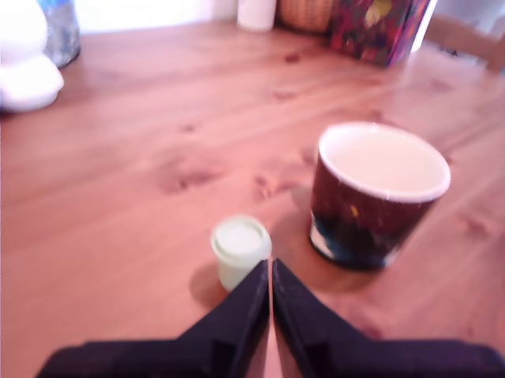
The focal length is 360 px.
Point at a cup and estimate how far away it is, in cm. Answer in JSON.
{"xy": [381, 176], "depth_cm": 27.2}
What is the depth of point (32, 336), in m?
0.20
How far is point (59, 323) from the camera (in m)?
0.20
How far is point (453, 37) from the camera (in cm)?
78.1
